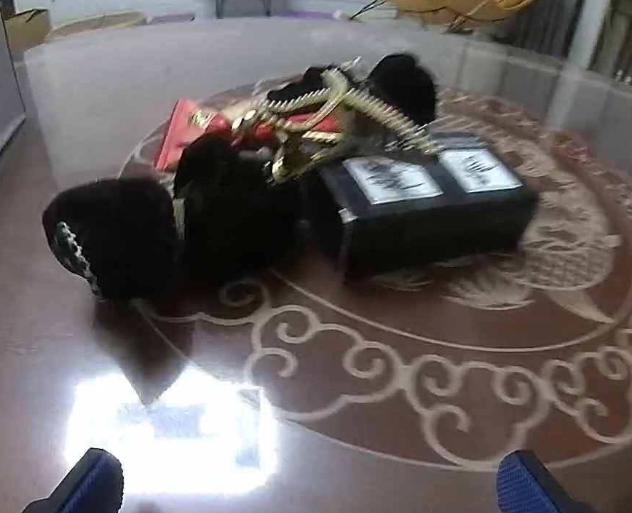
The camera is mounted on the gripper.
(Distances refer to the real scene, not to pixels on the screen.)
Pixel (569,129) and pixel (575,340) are 0.24 m apart.
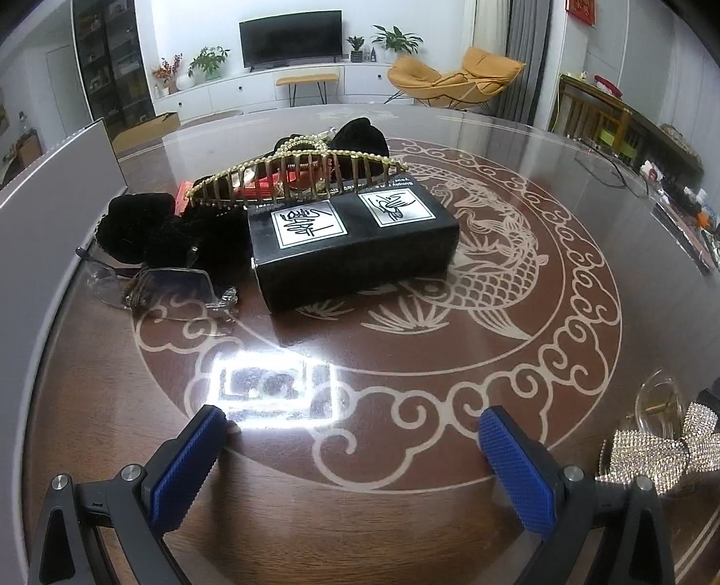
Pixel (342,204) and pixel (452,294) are 0.07 m apart.
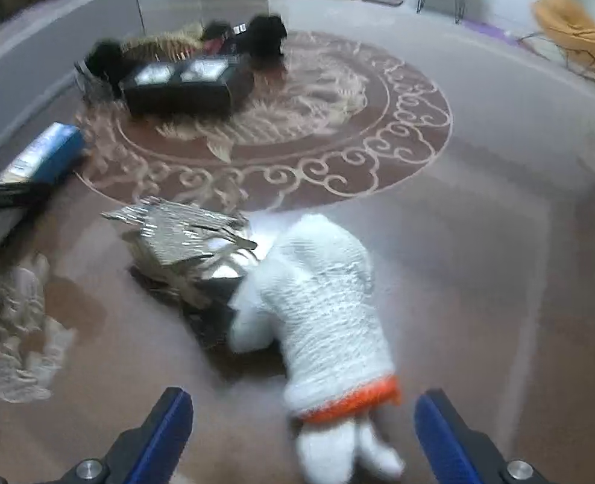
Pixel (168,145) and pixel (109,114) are 0.10 m apart.
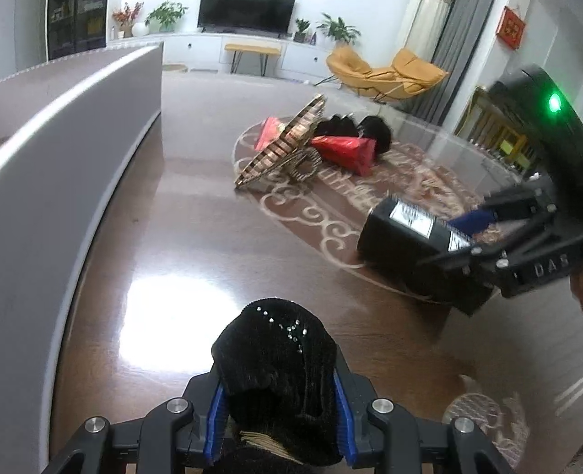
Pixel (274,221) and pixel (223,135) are 0.15 m apart.
